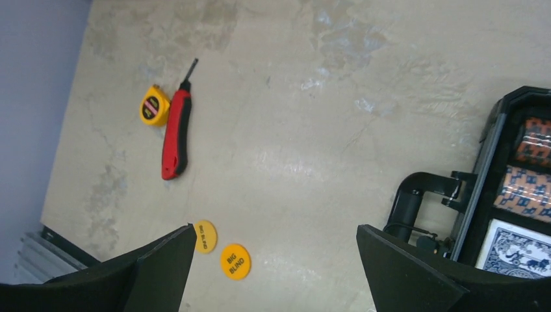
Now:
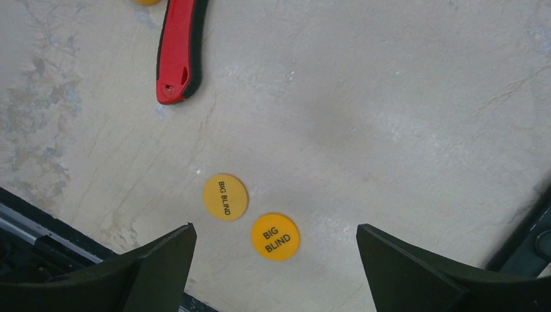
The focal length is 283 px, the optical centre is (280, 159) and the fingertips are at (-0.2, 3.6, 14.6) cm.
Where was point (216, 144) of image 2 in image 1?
[197, 201]
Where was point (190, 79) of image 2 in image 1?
[179, 163]
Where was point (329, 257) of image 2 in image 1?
[271, 272]
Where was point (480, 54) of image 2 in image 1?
[333, 119]
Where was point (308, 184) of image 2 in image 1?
[251, 219]
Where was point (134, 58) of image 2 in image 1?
[154, 156]
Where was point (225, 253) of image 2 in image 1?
[206, 279]
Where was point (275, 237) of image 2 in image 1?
[234, 261]
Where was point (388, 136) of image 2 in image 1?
[292, 179]
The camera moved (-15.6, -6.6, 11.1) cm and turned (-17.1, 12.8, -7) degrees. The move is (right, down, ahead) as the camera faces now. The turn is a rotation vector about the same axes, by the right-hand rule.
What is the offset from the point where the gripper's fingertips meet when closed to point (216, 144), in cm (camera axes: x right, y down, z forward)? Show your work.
In image 1: (197, 201)
Lens distortion: small
Corrected for the turn = (197, 201) rotated by (17.1, -12.8, 7) degrees = (121, 100)
Disparity in x = 121 - 216 = -95 px
Pixels from centre = 121 - 280 = -159 px
Depth = (focal length * move right - pixels from centre * move ahead) / disparity = (283 * (-15.6) - (-159) * 11.1) / (-95) = (-4414.8 - (-1764.9)) / (-95) = -2649.9 / (-95) = 27.9 cm
Right of the camera = (x - centre x) * depth / focal length = (216 - 280) * 27.9 / 283 = -6.3 cm
Down from the camera = (y - centre y) * depth / focal length = (144 - 159) * 27.9 / 283 = -1.5 cm
From the fingertips = (right, down, depth) - fingertips = (-6.3, -1.5, 27.9) - (-0.2, 3.6, 14.6) = (-6.1, -5.1, 13.3) cm
Would closing now pinch that exact spot? no
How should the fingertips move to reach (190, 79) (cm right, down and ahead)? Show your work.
In image 1: (179, 163)
Lens distortion: small
Corrected for the turn = (179, 163) rotated by (17.1, -12.8, 7) degrees = (98, 52)
Disparity in x = 98 - 190 = -92 px
Pixels from centre = 98 - 280 = -182 px
Depth = (focal length * move right - pixels from centre * move ahead) / disparity = (283 * (-15.6) - (-182) * 11.1) / (-92) = (-4414.8 - (-2020.2)) / (-92) = -2394.6 / (-92) = 26.0 cm
Right of the camera = (x - centre x) * depth / focal length = (190 - 280) * 26.0 / 283 = -8.3 cm
Down from the camera = (y - centre y) * depth / focal length = (79 - 159) * 26.0 / 283 = -7.3 cm
From the fingertips = (right, down, depth) - fingertips = (-8.3, -7.3, 26.0) - (-0.2, 3.6, 14.6) = (-8.1, -10.9, 11.4) cm
Would closing now pinch that exact spot? no
